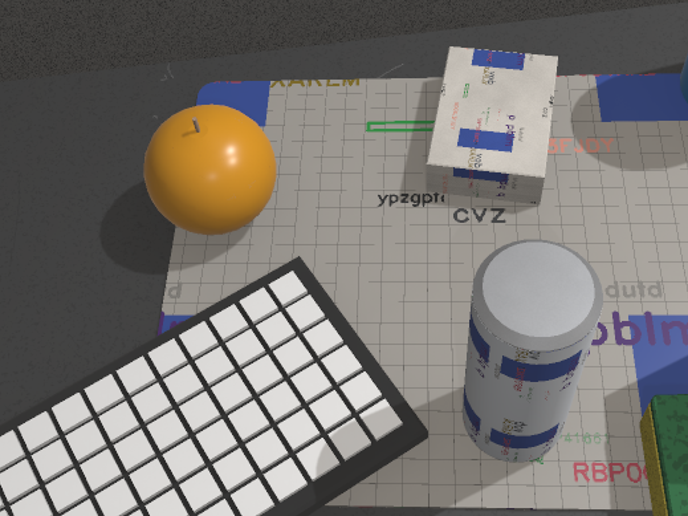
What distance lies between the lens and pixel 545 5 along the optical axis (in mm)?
1088

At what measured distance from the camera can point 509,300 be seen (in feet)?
1.22

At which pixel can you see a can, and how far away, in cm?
[526,346], 36.5 cm

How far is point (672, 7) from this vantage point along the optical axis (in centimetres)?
64.3

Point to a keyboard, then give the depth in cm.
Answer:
(178, 447), 47.5 cm

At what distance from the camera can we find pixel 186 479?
469 mm

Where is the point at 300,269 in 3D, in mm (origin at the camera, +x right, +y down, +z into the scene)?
(-25, 7, 531)

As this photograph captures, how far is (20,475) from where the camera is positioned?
0.47 meters

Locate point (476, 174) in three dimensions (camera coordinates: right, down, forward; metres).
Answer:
(0.078, -0.049, 0.546)

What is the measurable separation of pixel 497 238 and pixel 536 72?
112 mm

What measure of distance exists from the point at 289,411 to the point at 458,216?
0.16 m

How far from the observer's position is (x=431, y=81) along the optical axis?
0.62m

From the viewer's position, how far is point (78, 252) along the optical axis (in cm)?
56.9

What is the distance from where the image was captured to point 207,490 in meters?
0.46

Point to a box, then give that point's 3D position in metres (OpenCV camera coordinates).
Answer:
(492,125), at (0.090, -0.080, 0.558)
